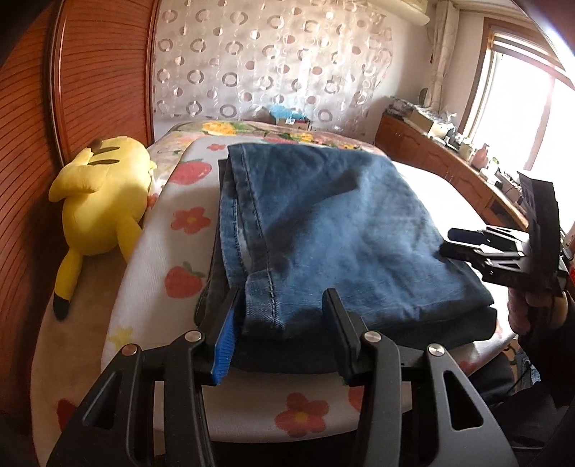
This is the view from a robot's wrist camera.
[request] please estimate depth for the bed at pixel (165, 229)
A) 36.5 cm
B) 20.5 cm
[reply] B) 20.5 cm
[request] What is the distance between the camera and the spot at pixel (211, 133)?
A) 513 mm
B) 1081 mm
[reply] B) 1081 mm
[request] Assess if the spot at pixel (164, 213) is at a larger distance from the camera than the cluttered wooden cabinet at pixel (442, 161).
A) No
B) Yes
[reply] A) No
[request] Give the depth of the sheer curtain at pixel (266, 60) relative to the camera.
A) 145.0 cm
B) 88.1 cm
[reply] A) 145.0 cm
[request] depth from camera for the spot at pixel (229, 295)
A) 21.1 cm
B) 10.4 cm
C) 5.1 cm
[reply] B) 10.4 cm
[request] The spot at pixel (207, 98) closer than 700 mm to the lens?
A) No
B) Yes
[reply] A) No
